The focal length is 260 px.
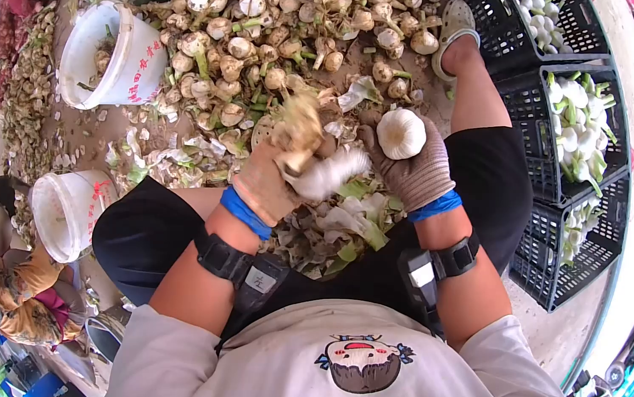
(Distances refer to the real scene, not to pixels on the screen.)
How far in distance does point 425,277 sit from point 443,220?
66 millimetres

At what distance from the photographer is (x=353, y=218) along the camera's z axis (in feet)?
1.601

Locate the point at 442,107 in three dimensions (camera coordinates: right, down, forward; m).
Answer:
(0.309, -0.221, 0.564)

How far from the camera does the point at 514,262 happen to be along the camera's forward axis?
0.620 m

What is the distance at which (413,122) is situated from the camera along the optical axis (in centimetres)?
25.8

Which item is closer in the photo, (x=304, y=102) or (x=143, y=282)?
(x=304, y=102)

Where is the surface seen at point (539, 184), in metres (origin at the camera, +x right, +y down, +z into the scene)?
(0.509, -0.028, 0.439)

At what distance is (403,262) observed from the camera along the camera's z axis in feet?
0.856

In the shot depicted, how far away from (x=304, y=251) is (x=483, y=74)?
54.2 centimetres

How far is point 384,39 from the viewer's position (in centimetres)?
47.1

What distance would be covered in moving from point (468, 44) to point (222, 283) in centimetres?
65.1

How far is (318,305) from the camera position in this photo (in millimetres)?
327

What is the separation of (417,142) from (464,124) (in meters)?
0.188

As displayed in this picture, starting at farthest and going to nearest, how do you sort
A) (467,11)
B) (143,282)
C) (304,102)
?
(467,11)
(143,282)
(304,102)

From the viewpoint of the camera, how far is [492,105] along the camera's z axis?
0.365 meters

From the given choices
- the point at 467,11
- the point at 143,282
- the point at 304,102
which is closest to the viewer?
the point at 304,102

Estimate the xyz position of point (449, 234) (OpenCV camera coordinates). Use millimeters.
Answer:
(146, 40, 261)

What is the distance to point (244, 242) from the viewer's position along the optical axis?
26.2cm

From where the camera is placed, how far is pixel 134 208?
299 mm

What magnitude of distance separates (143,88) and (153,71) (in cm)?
4.9

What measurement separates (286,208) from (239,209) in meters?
0.050

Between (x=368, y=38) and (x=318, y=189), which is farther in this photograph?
(x=368, y=38)

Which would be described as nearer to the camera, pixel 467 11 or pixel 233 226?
pixel 233 226
